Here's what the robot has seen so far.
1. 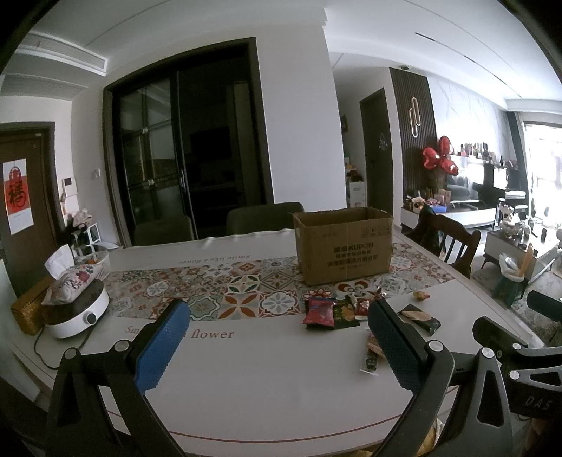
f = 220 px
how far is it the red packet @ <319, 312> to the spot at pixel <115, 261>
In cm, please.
approx 96 cm
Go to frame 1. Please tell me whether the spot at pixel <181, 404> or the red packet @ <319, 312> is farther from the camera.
That would be the red packet @ <319, 312>.
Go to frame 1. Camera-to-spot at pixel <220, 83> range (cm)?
148 cm or so.
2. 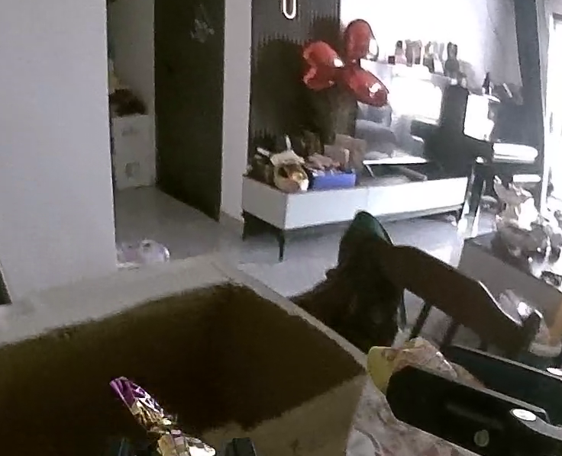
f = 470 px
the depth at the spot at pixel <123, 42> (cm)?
Approximately 368 cm.
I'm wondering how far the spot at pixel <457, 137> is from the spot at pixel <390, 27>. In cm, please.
I get 109 cm.
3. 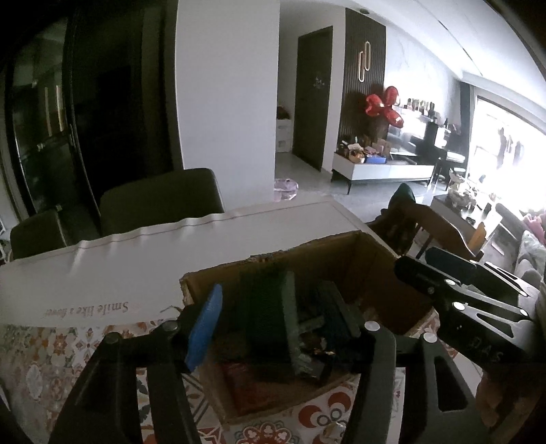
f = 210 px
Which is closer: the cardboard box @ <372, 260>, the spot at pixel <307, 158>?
The cardboard box @ <372, 260>.
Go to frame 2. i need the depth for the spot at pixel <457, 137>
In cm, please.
Around 368 cm.
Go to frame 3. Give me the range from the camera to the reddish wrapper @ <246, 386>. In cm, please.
Close to 22 cm.
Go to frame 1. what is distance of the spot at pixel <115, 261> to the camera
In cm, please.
Roughly 81 cm from the viewpoint.
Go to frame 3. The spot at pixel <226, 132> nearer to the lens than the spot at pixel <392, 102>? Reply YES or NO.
YES
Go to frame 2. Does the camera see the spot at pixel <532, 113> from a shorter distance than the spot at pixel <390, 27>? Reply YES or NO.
NO
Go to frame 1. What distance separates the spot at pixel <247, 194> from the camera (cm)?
180 cm.
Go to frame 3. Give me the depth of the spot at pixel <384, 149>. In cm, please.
Estimated at 221 cm.
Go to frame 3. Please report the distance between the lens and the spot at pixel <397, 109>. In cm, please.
I'd say 211 cm.
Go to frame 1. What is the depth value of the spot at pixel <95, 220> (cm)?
I'd say 162 cm.
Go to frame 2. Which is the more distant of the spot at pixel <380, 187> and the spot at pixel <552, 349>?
The spot at pixel <380, 187>, by depth.
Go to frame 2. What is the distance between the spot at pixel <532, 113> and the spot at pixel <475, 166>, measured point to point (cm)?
That's roughly 129 cm.
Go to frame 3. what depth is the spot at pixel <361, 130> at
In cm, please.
It's about 225 cm away.
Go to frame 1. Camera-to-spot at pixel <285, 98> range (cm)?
Depth: 142 cm.
